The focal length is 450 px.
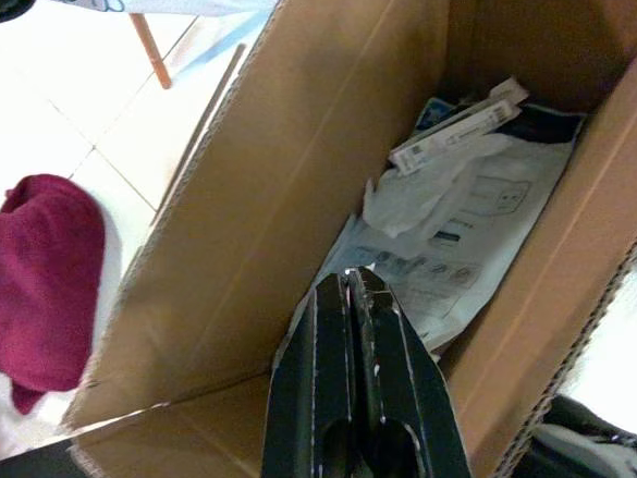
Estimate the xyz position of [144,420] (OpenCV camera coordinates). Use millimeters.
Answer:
(-112, 117, 282)

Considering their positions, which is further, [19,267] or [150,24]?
[150,24]

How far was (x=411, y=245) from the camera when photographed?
44.7cm

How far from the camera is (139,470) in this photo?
0.240m

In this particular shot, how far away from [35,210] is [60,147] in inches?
7.99

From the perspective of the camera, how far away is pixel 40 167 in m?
0.861

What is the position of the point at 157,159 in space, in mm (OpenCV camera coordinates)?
(-290, -144, 792)

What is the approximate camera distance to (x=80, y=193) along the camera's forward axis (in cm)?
79.1

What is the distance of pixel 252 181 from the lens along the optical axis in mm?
285

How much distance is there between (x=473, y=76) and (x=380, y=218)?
0.213 m

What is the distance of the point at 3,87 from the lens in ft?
2.999

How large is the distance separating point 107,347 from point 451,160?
38.5 centimetres

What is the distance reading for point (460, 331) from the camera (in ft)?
1.224

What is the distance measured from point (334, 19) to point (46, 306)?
63.7cm

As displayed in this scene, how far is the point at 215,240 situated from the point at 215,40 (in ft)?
2.095

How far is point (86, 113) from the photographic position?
85.0 centimetres

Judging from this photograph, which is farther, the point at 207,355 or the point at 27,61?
the point at 27,61

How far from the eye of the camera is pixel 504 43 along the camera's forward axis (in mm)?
438

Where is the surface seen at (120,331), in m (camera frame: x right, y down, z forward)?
(-0.111, 0.052, 0.246)

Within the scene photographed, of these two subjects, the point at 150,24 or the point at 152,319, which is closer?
the point at 152,319

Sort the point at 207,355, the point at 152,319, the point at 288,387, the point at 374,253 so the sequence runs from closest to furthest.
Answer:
the point at 288,387 < the point at 152,319 < the point at 207,355 < the point at 374,253

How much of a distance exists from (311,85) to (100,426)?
0.807ft

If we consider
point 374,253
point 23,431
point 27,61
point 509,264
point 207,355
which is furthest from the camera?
point 27,61
